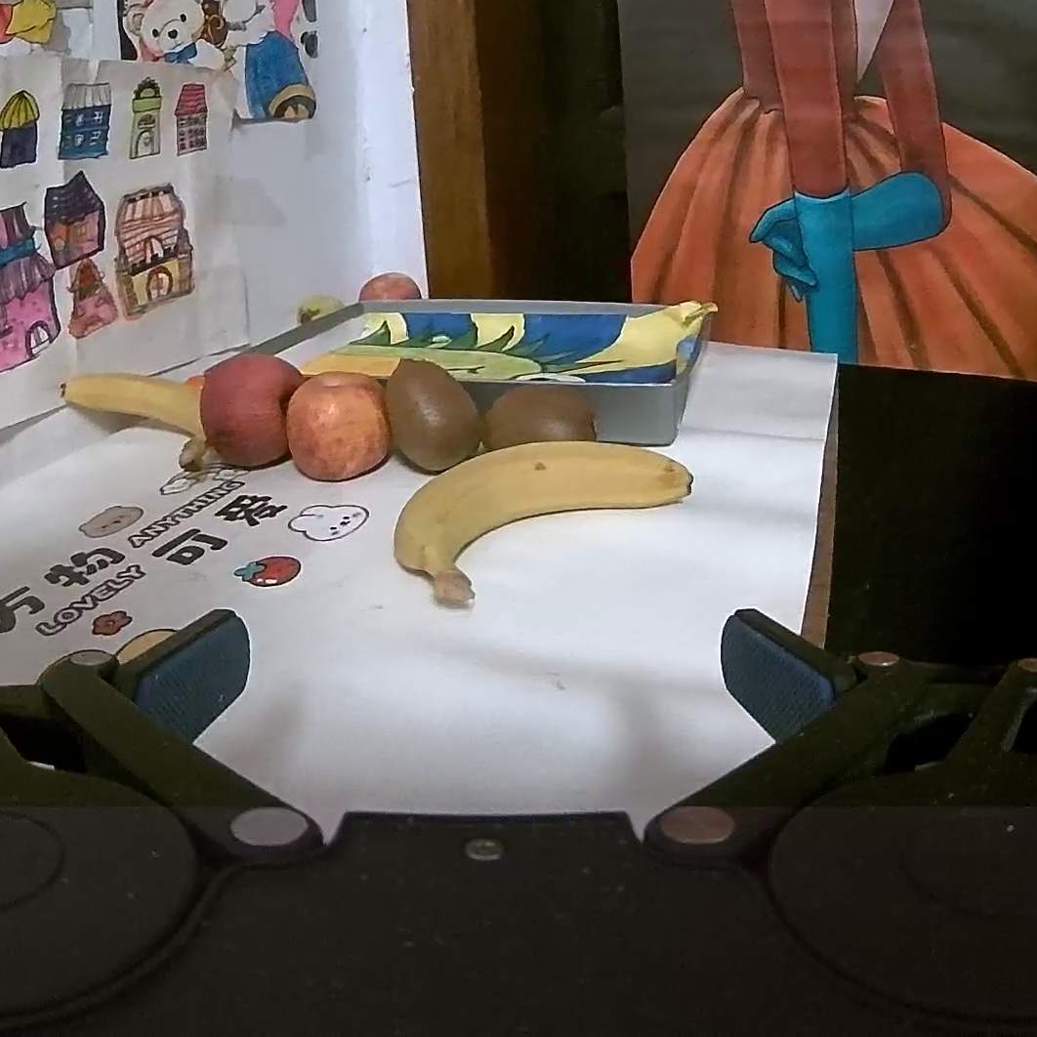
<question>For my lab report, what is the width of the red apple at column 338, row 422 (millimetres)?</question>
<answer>60 millimetres</answer>
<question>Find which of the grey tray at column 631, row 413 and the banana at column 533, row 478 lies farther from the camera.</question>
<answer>The grey tray</answer>
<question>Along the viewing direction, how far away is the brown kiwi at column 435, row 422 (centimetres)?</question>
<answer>40.3 centimetres</answer>
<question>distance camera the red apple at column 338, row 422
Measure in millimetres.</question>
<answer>404 millimetres</answer>
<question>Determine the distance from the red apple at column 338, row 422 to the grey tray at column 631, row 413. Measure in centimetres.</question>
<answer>16.9 centimetres</answer>
